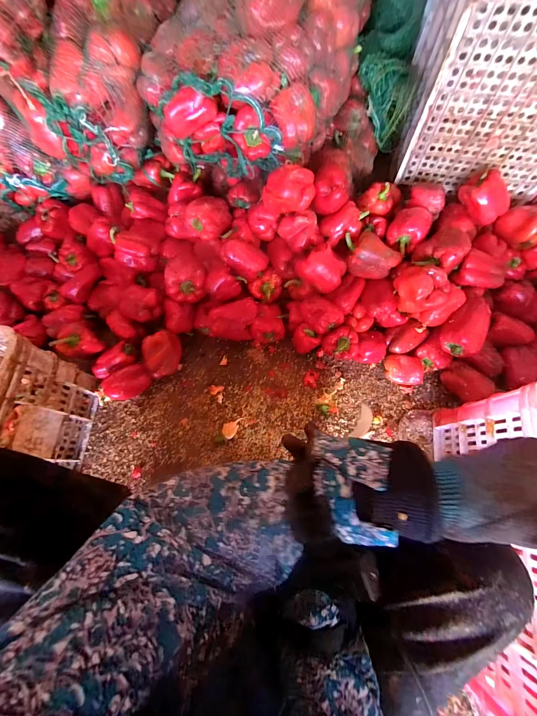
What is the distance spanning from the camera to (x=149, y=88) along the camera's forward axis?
0.600m

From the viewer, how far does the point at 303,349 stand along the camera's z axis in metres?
0.748

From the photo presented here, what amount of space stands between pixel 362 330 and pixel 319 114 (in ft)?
1.630

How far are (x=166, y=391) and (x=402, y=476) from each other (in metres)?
0.665

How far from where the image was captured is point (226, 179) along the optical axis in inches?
31.61

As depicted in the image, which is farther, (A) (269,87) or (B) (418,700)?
(A) (269,87)

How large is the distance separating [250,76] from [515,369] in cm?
85.9

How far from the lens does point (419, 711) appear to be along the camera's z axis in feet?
0.938

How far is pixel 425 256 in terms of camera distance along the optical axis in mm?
663

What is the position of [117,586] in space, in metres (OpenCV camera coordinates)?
(-0.100, 0.151, 0.190)

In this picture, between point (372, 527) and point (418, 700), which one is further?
point (418, 700)

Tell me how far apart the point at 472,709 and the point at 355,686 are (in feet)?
1.650

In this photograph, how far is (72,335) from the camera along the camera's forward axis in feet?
2.323

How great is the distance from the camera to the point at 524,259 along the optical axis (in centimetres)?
76.8

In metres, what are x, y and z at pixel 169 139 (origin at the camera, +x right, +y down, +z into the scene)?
(-0.227, -0.503, 0.661)

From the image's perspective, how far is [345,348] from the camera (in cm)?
71.2

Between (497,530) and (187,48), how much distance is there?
0.868 meters

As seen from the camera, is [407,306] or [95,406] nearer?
[407,306]

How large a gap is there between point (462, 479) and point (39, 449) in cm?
73.6

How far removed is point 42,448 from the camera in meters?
0.605

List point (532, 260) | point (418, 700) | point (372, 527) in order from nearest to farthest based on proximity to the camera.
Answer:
point (372, 527) → point (418, 700) → point (532, 260)

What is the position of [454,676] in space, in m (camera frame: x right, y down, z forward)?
(0.181, 0.310, 0.280)

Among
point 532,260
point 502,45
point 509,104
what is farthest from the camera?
point 532,260
